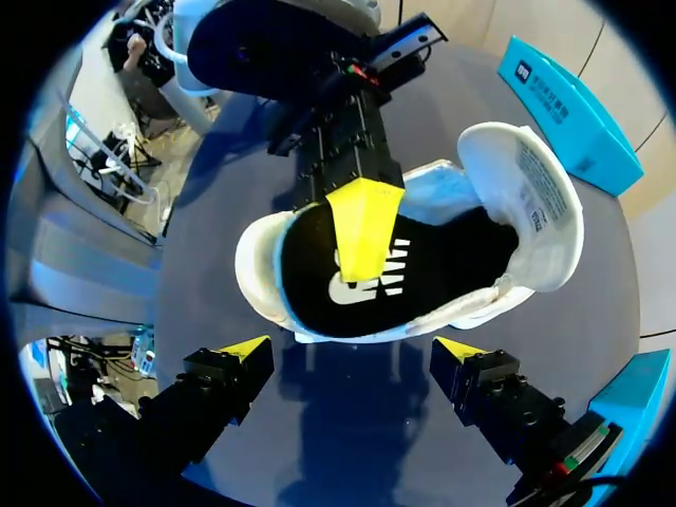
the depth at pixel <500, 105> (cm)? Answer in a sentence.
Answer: In camera coordinates, pixel <500, 105> has a depth of 28.6 centimeters.
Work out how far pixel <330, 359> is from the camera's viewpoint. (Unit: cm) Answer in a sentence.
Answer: From the viewpoint of this photo, pixel <330, 359> is 18.6 centimeters away.
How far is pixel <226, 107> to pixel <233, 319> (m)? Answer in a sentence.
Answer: The distance separating pixel <226, 107> and pixel <233, 319> is roughly 0.384 meters.
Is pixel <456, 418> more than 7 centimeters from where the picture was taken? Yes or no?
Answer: yes
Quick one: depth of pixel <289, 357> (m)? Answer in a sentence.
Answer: The depth of pixel <289, 357> is 0.187 meters.
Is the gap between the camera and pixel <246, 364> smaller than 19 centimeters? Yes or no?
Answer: yes
